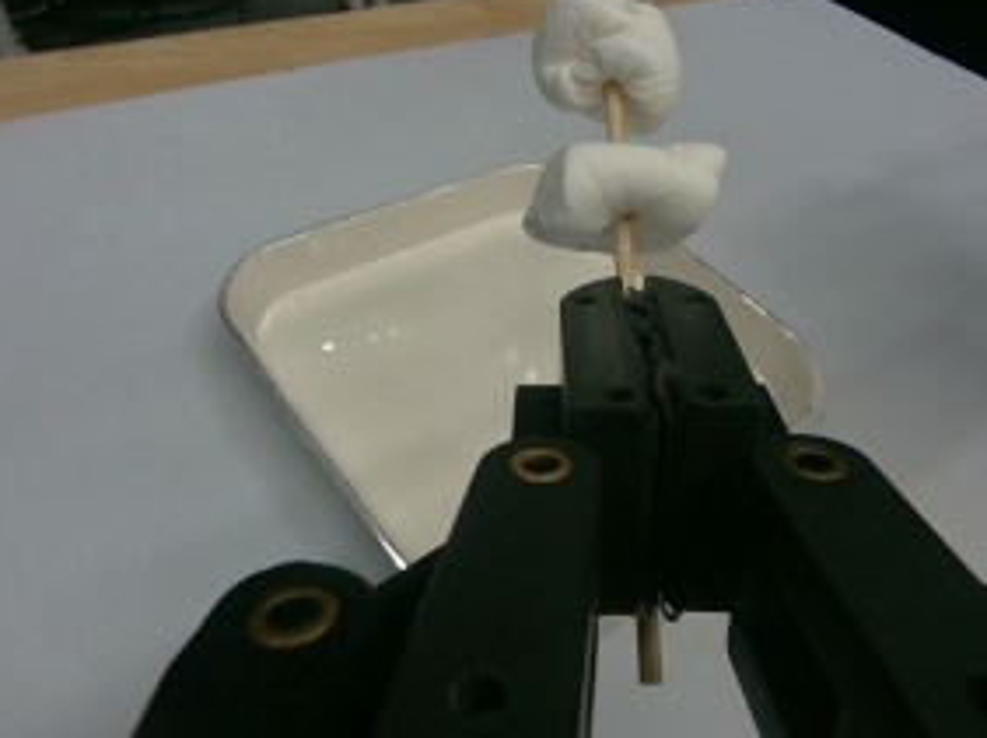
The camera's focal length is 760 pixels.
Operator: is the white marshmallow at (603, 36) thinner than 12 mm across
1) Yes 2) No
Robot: 2
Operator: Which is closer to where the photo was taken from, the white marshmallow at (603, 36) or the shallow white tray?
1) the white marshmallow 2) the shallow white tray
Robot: 1
